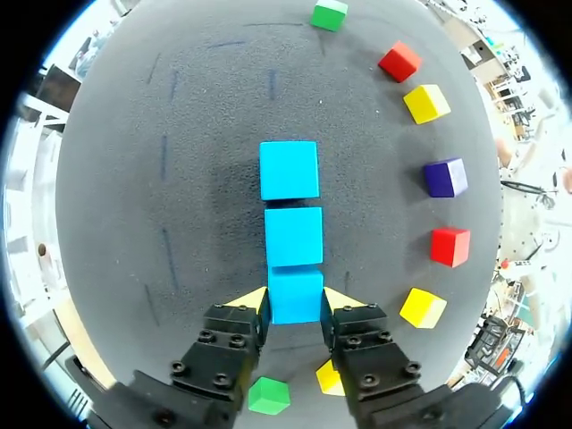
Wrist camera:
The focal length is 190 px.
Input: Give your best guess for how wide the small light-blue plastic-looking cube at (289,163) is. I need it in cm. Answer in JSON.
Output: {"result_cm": 2.9}
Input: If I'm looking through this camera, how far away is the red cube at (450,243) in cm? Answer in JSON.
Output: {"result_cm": 12.1}
